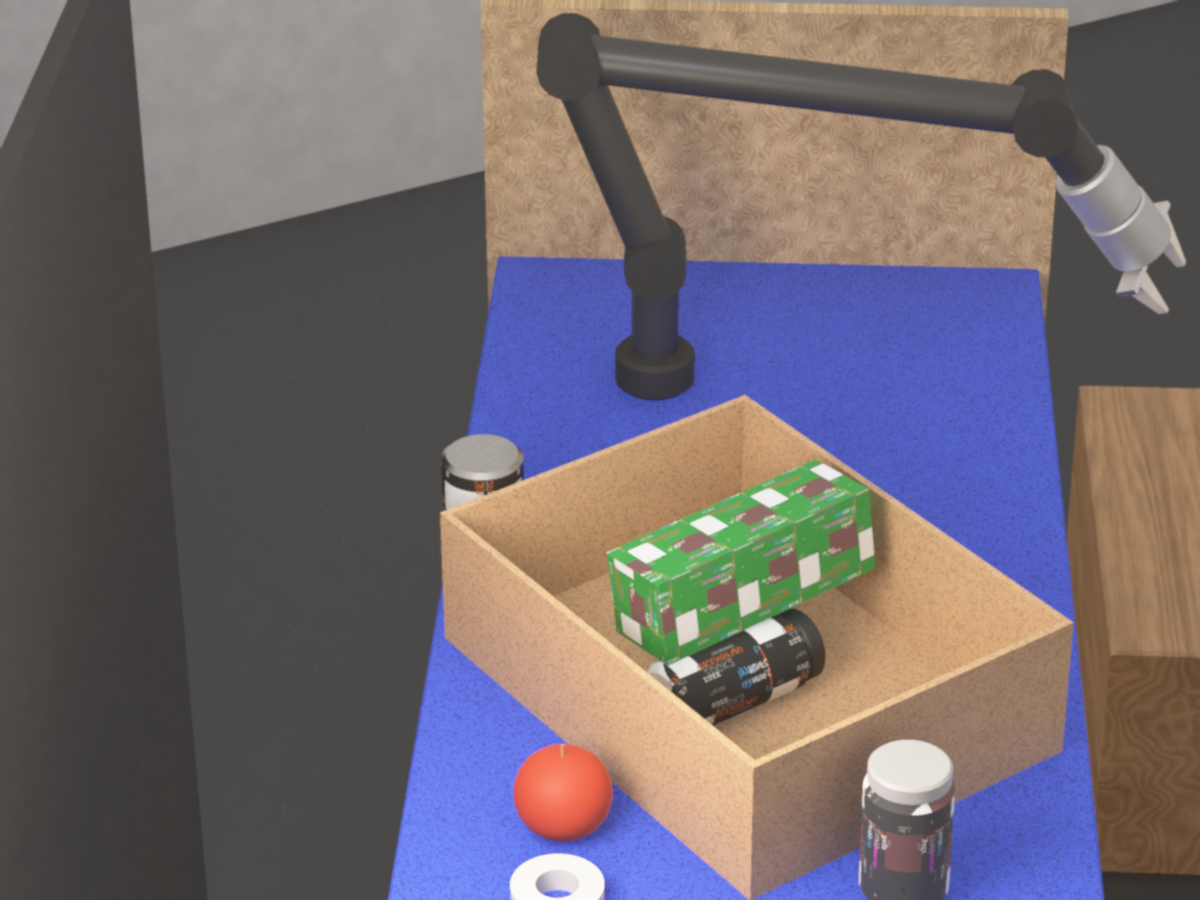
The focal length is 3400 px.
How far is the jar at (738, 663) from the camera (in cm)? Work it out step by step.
True span ≈ 5.6 cm
Endpoints: (728, 638), (755, 706)
Span in pixels = √((755 - 728)² + (706 - 638)²) = 73 px
Distance = focal length × true span / span in pixels = 3400 × 5.6 / 73 = 260.8 cm
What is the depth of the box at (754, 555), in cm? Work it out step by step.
True span ≈ 21.7 cm
Endpoints: (615, 618), (869, 505)
Span in pixels = √((869 - 615)² + (618 - 505)²) = 278 px
Distance = focal length × true span / span in pixels = 3400 × 21.7 / 278 = 265.4 cm
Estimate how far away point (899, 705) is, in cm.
244.5
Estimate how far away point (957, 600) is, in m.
2.629
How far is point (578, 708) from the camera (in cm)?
256.7
